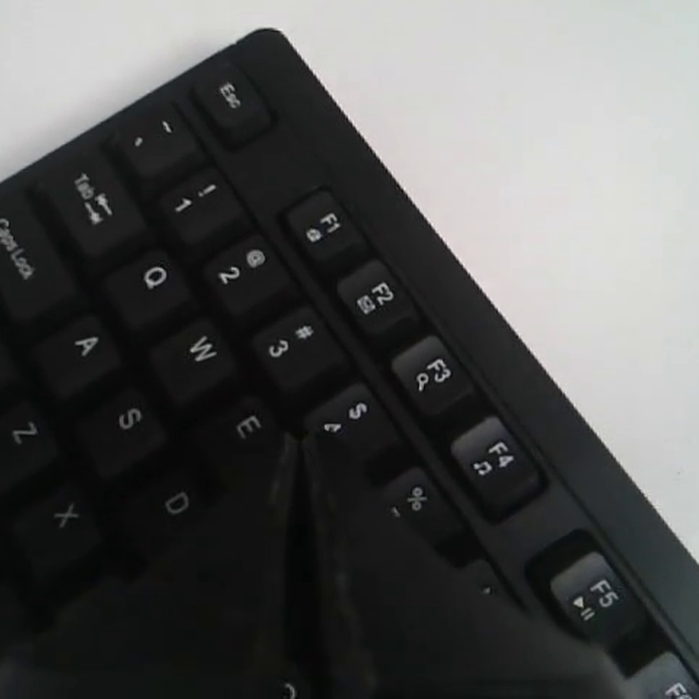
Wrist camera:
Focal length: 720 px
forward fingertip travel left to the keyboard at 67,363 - 3 centimetres.
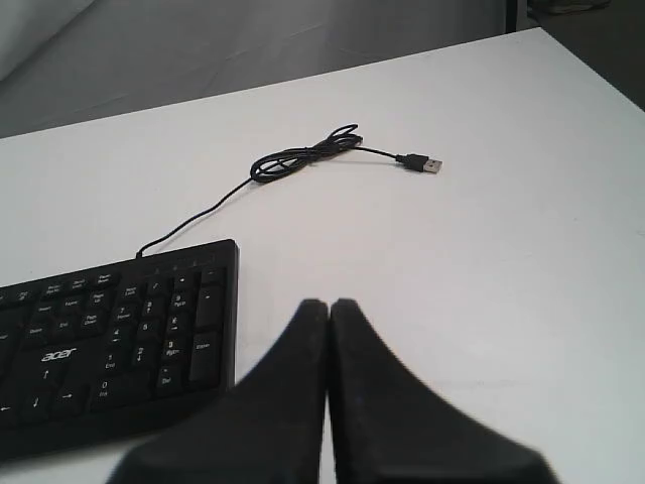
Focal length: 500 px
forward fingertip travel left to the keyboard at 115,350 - 17 centimetres.
